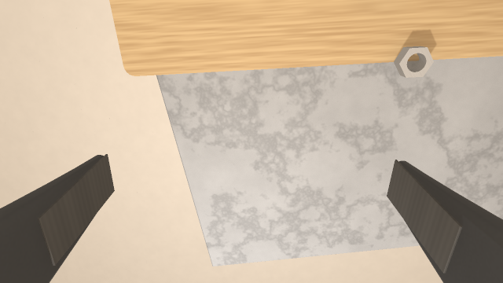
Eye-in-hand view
Question: Determine whether the gripper is lined up with the spot at pixel [319, 54] to a tolerance of 4 cm. Reply YES or NO.
Answer: NO.

Question: Tell me how far the end effector's fingertips are from the nut at [420, 67]. (Unit: cm) Just the number.
Answer: 31.5

Question: Is the gripper currently to the right of the spot at pixel [262, 164], so that it must move left? Reply YES or NO.
Answer: NO.

Question: Is the spot at pixel [344, 181] sitting left or right of the fingertips?
Answer: right

Question: If I'm looking through this camera, how far away is the spot at pixel [344, 181], in cm? Just the number.
Answer: 40.9

Question: From the tips of the fingers, how far forward along the approach axis is the spot at pixel [262, 164], in cm? Just the number.
Answer: 26.6

Question: Along the line the hand is pointing, how far ahead of the fingertips does the spot at pixel [319, 54] lie, in cm? Just the number.
Answer: 26.5

